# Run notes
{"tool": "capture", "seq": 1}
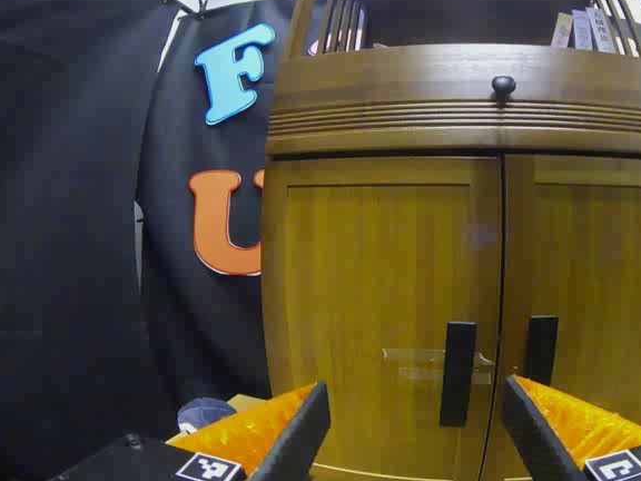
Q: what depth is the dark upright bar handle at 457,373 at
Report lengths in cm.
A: approx. 30.2 centimetres
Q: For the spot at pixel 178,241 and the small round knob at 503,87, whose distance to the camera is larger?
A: the spot at pixel 178,241
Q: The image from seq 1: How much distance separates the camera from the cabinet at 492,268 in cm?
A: approx. 31.4 centimetres
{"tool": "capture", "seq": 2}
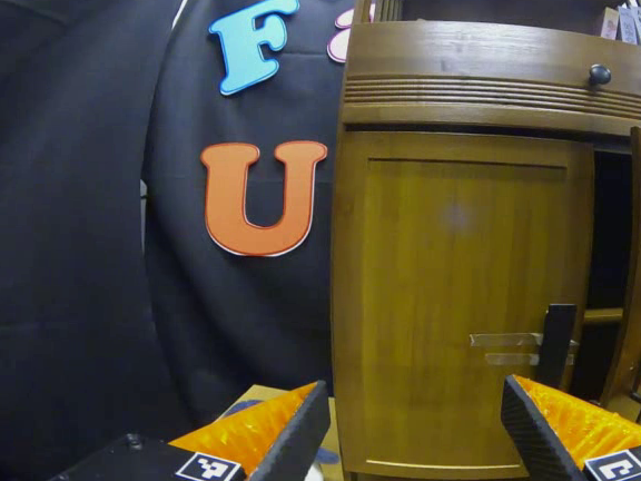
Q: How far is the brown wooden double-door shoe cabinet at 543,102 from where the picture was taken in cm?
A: approx. 27.0 centimetres
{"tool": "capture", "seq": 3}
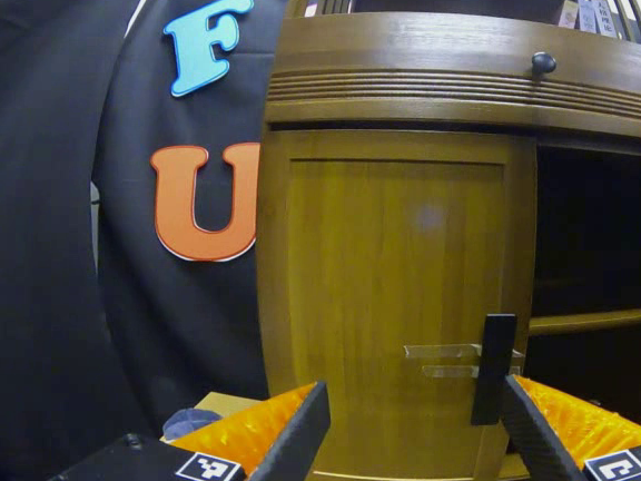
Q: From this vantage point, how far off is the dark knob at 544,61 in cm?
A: approx. 23.8 centimetres
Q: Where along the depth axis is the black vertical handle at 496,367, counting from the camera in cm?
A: approx. 26.9 centimetres
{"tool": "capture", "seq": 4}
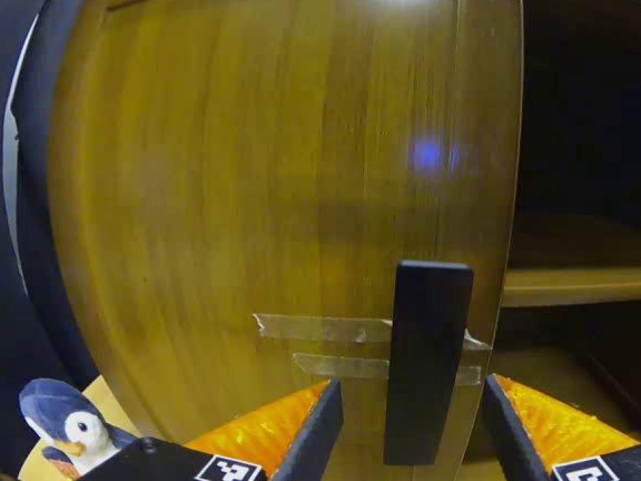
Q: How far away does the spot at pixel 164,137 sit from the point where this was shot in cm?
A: approx. 15.9 centimetres
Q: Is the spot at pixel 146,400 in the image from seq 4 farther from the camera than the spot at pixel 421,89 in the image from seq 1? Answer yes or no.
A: no
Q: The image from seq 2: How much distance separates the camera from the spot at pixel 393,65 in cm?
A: approx. 31.9 centimetres
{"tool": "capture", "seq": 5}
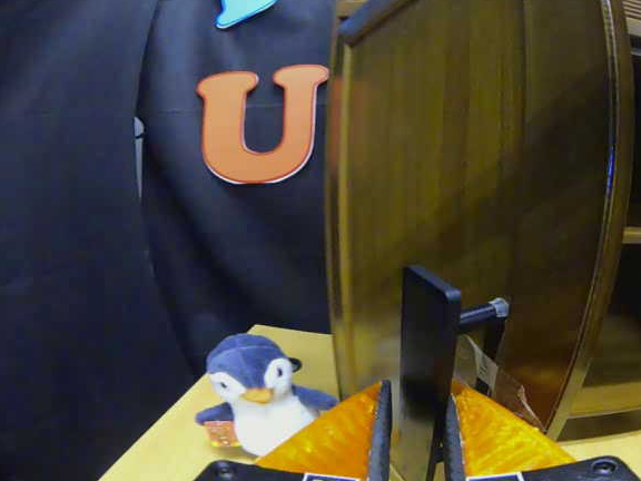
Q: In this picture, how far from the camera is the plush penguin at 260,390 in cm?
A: approx. 34.9 centimetres
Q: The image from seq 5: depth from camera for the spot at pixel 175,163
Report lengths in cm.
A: approx. 74.0 centimetres
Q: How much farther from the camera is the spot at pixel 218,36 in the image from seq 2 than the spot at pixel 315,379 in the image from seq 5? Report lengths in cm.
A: 21.4 centimetres
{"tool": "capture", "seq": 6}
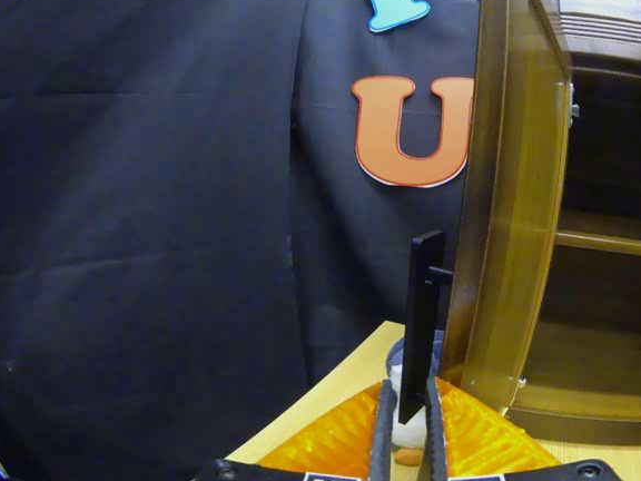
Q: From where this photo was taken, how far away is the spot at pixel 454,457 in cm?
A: approx. 7.7 centimetres
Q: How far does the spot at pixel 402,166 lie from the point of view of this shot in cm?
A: approx. 74.4 centimetres
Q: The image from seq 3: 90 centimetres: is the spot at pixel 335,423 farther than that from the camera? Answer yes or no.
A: no
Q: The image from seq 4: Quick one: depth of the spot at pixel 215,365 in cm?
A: approx. 19.6 centimetres
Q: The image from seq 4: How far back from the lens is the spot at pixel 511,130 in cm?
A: approx. 12.8 centimetres
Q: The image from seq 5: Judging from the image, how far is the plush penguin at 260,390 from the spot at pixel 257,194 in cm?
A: approx. 50.0 centimetres
